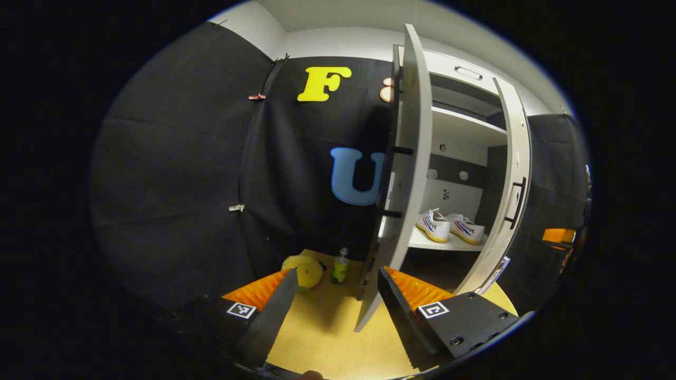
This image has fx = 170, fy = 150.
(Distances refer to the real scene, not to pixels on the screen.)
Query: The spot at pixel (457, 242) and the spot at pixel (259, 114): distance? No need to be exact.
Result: 116 cm
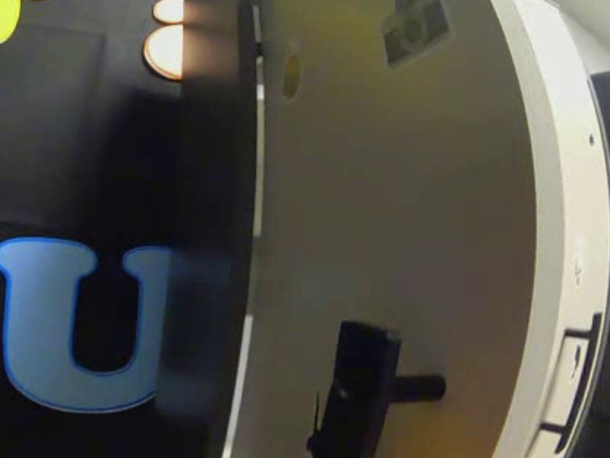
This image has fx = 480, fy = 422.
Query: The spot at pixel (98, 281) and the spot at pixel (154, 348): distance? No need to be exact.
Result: 14 cm
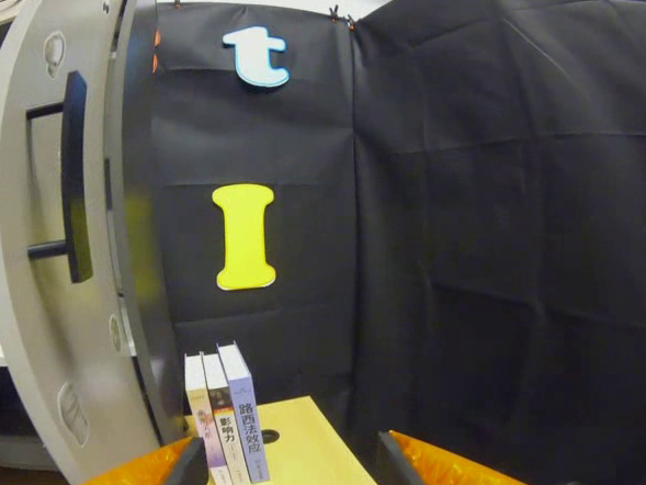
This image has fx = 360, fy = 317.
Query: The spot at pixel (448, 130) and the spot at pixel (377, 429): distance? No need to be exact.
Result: 100 cm
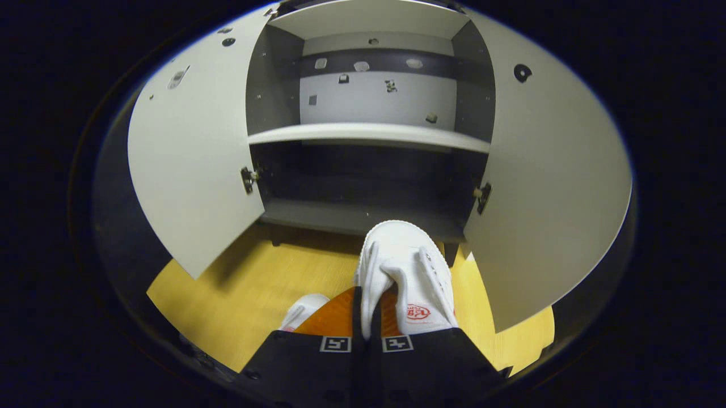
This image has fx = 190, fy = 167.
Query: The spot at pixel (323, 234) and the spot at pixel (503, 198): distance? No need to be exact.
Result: 44 cm
